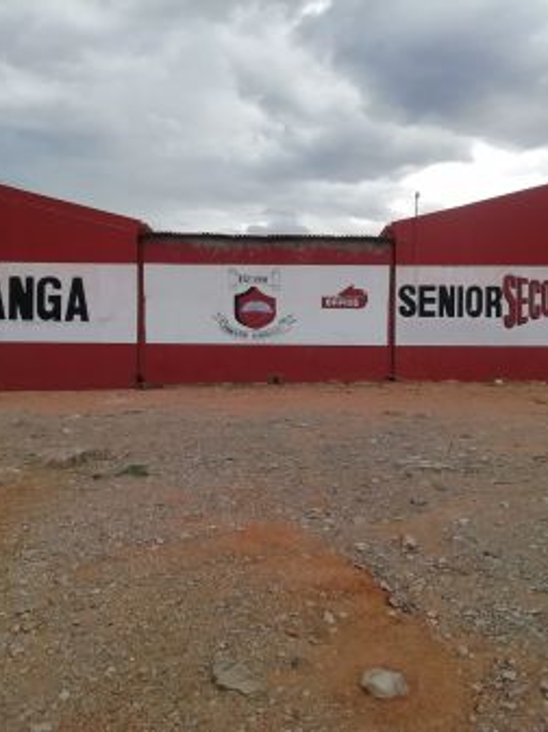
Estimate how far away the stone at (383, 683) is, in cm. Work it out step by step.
Opposite edges: (360, 680), (407, 688)
Real size ≈ 20.7 cm
Apparent size = √((407 − 360)² + (688 − 680)²) = 48 px
Focal length ≈ 830 px
Depth = focal length × real size ÷ apparent size = 830 × 20.7 ÷ 48 = 357.9 cm
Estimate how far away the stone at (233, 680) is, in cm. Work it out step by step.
Opposite edges: (211, 670), (262, 684)
Real size ≈ 23.2 cm
Apparent size = √((262 − 211)² + (684 − 670)²) = 53 px
Depth = focal length × real size ÷ apparent size = 830 × 23.2 ÷ 53 = 363.3 cm
